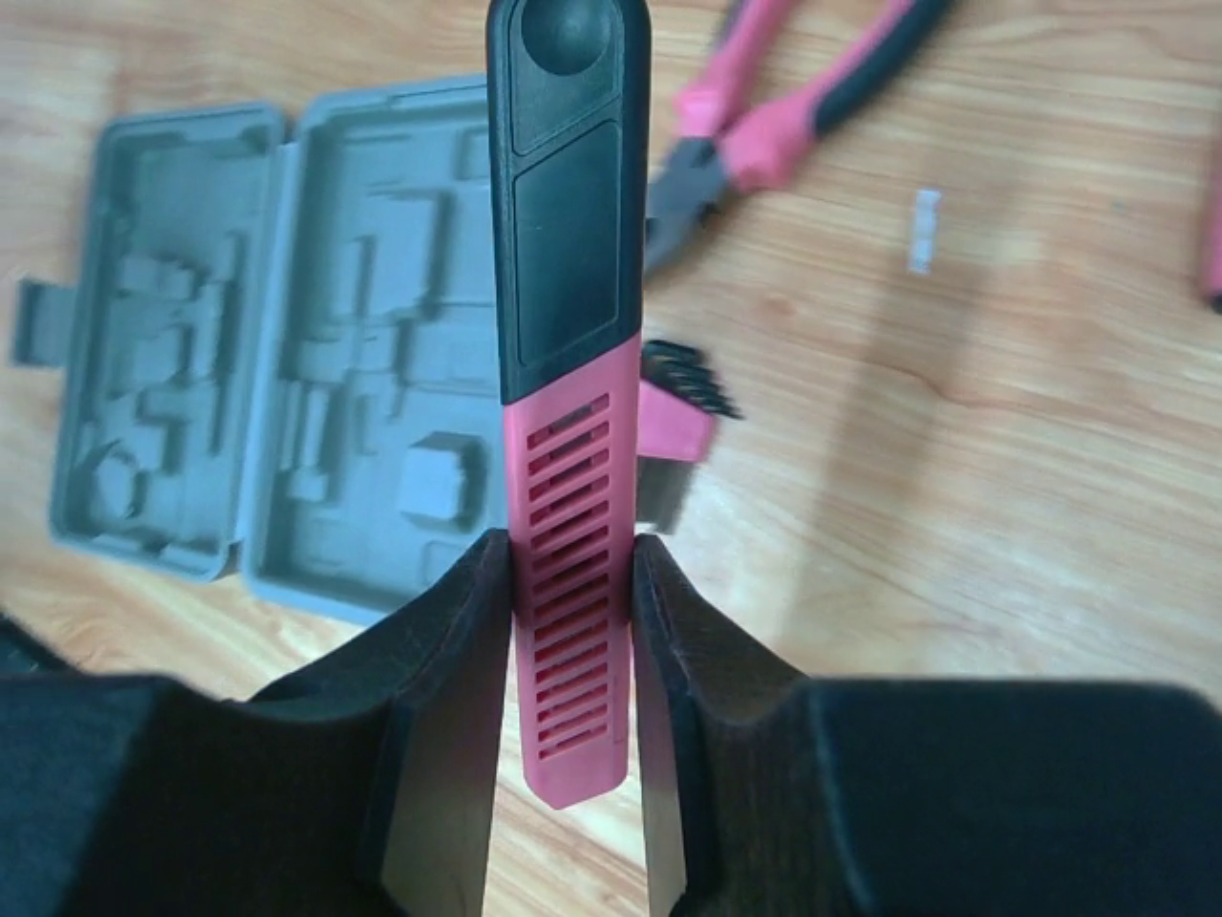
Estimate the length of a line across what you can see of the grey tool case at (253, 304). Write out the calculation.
Physical size ≈ 20.7 cm
Opposite edges: (244, 105), (267, 597)
Size in the image = sqrt((267 - 244)^2 + (597 - 105)^2) = 493 px
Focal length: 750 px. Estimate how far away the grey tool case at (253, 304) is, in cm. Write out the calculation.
Depth = focal length * physical size / size in the image = 750 * 20.7 / 493 = 31.5 cm
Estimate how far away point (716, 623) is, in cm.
9.7
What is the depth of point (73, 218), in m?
0.392
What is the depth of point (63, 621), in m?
0.376
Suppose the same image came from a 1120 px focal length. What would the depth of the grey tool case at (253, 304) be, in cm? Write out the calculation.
Depth = focal length * physical size / size in the image = 1120 * 20.7 / 493 = 47.0 cm
